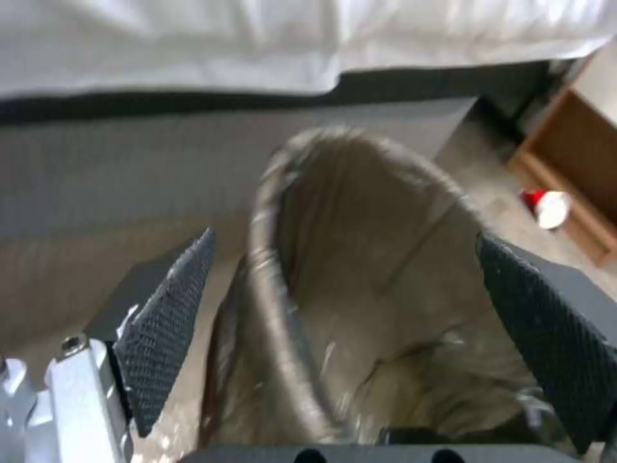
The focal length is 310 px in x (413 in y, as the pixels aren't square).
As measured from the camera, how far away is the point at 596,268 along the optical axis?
0.988 m

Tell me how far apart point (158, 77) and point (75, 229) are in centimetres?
22.0

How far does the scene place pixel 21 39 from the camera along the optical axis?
16.0 centimetres

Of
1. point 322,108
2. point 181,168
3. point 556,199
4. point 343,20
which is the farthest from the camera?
point 556,199

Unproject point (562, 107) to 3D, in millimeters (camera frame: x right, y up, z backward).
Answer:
(845, 319, -1032)

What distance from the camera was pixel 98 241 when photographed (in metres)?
0.376

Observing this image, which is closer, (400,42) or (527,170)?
(400,42)

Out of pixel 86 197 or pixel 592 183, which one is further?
pixel 592 183

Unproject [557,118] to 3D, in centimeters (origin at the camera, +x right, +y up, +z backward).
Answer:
(83.8, 29.5, -104.1)

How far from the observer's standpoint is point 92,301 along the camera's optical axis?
35.3cm

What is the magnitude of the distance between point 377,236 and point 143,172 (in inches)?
10.40

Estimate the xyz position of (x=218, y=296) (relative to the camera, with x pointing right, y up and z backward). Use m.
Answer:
(-0.127, -0.065, -0.439)

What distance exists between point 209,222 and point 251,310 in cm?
36.9

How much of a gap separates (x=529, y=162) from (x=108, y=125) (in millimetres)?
1266

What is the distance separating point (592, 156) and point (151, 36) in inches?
52.46

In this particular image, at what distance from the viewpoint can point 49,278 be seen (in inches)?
13.38

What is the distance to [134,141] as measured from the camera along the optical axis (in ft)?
1.036

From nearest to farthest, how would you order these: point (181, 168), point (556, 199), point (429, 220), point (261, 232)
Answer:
point (261, 232)
point (429, 220)
point (181, 168)
point (556, 199)

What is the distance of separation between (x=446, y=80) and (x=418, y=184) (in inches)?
13.97

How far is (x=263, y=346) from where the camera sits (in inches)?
5.17

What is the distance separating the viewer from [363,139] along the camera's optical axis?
0.828 feet

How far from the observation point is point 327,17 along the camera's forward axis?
243 mm
